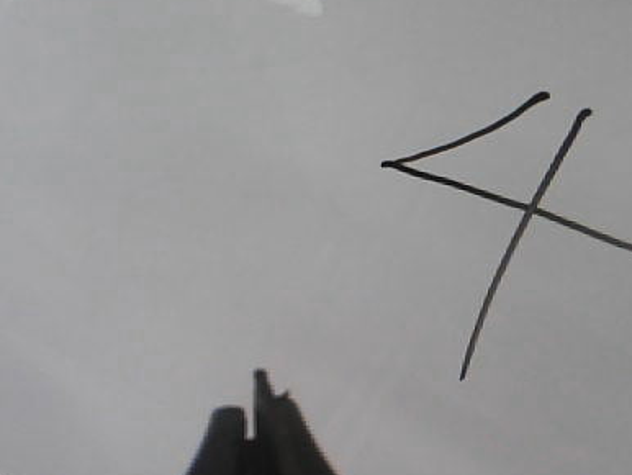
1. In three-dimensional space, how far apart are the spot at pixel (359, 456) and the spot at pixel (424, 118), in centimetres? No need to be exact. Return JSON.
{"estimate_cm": 16}
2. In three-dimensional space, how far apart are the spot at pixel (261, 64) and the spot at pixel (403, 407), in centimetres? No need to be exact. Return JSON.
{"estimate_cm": 18}
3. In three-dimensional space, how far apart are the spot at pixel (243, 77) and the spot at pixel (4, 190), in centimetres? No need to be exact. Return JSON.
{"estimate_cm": 18}
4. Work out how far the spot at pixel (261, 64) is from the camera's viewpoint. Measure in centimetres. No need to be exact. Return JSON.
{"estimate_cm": 40}
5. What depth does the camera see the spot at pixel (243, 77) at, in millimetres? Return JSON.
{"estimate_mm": 409}
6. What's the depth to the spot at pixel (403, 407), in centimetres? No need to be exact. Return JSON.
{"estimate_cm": 38}
